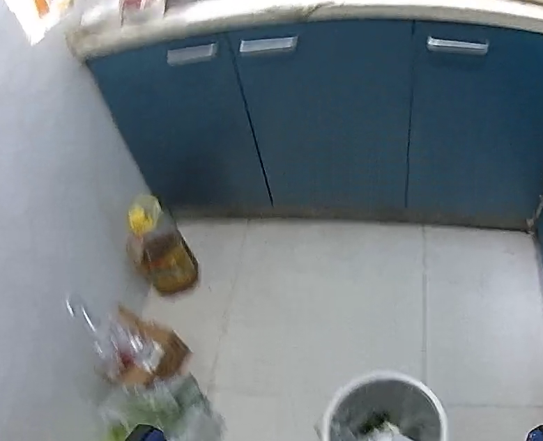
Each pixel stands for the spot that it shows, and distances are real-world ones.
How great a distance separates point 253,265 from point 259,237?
0.110 meters

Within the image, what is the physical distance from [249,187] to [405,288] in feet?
1.825

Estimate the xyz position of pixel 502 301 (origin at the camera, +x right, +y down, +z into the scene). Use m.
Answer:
(0.658, 0.216, 1.076)

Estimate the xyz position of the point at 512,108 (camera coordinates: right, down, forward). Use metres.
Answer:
(0.549, -0.291, 0.870)

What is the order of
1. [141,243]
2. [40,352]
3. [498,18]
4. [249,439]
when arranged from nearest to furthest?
[498,18] → [40,352] → [249,439] → [141,243]

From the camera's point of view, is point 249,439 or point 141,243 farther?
point 141,243

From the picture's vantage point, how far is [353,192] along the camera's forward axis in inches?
48.28

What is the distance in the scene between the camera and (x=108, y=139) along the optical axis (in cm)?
116.0

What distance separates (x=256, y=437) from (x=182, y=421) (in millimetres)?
195

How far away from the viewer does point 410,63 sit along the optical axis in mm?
867

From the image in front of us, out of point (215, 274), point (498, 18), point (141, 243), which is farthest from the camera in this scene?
point (215, 274)

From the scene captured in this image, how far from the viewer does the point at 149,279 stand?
1.278 meters

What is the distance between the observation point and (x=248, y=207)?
1378 millimetres

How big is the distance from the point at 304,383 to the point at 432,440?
41.0cm

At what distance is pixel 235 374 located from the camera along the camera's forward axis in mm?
1117

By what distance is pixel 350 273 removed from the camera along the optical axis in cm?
125.0

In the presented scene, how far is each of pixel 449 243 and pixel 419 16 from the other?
736mm

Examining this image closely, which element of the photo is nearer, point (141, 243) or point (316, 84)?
point (316, 84)

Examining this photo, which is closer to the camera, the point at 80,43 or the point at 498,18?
the point at 498,18

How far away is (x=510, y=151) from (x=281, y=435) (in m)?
0.941

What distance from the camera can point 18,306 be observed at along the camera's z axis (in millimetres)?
812

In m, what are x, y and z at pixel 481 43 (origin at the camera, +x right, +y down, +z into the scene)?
(0.420, -0.400, 0.778)

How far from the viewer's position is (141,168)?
132.1cm
